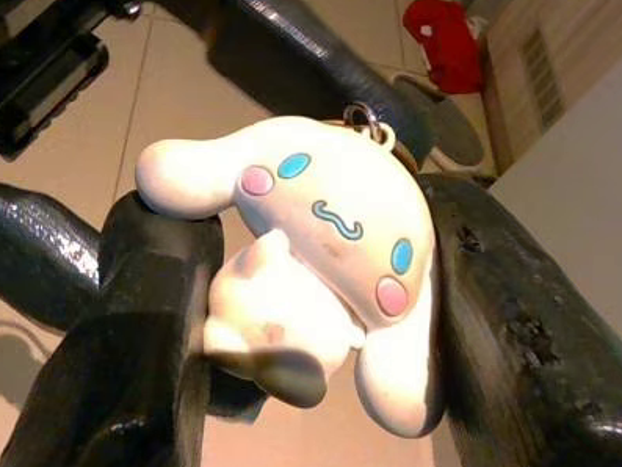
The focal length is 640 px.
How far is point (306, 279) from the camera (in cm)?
8.2
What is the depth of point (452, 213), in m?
0.083
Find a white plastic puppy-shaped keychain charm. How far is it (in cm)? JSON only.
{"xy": [334, 278], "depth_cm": 8.0}
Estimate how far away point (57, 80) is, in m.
0.151
